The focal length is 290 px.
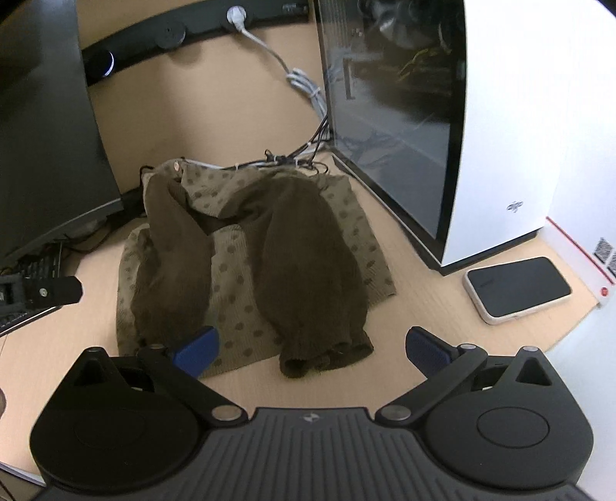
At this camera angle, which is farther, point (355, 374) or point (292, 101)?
point (292, 101)

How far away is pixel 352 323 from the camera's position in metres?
0.25

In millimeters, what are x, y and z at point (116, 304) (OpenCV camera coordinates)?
(-267, 55, 325)

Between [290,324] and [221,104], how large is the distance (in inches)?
18.47

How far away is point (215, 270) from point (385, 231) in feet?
0.72

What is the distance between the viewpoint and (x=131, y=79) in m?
0.39

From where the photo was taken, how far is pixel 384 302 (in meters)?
0.28

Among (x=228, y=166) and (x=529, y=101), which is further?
(x=228, y=166)

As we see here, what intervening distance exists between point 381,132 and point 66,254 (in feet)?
2.03

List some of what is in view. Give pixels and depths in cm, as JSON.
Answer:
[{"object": "phone", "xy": [517, 287], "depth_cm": 25.8}, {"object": "white computer case", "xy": [496, 127], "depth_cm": 19.0}, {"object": "desk", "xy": [416, 269], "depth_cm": 31.3}]

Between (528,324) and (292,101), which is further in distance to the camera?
(292,101)

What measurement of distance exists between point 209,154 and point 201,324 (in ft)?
1.34

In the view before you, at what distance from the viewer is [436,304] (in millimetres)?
274

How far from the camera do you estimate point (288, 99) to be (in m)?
0.52

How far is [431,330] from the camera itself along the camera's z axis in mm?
252

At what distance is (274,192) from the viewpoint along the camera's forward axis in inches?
14.42

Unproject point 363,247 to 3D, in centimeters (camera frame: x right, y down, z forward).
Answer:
(6.1, -2.1, 33.9)

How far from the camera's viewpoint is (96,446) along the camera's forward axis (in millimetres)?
36
